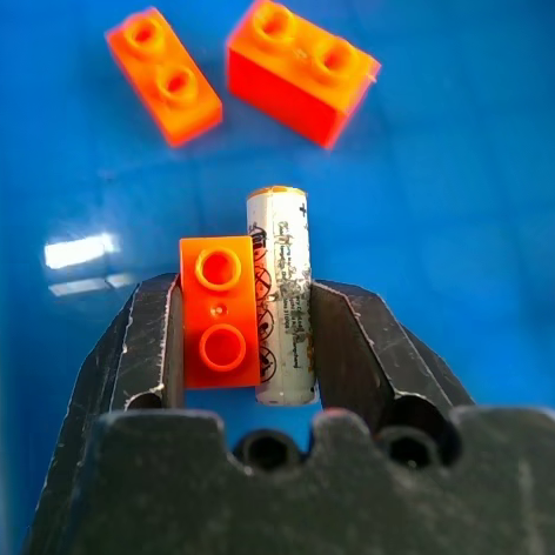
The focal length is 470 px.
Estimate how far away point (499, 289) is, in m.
0.11
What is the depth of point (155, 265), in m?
0.11
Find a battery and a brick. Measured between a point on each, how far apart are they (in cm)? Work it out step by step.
Battery: pixel (280, 294), depth: about 10.7 cm
Brick: pixel (220, 311), depth: about 10.3 cm
Gap across the image: about 1.4 cm
Depth gap = 10.7 - 10.3 = 0.4 cm
Distance = sqrt(gap across the image^2 + depth gap^2) = sqrt(1.4^2 + 0.4^2) = 1.5 cm
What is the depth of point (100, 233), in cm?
11.3
